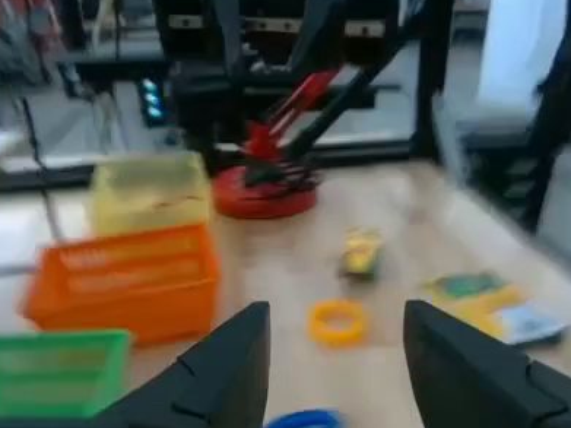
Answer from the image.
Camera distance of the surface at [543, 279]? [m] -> 0.448 m
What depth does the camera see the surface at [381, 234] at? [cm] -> 55.0 cm
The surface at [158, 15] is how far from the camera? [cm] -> 37.7 cm
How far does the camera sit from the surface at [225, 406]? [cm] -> 6.4 cm
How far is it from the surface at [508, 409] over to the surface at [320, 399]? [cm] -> 28.4 cm
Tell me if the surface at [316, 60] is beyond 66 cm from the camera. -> No
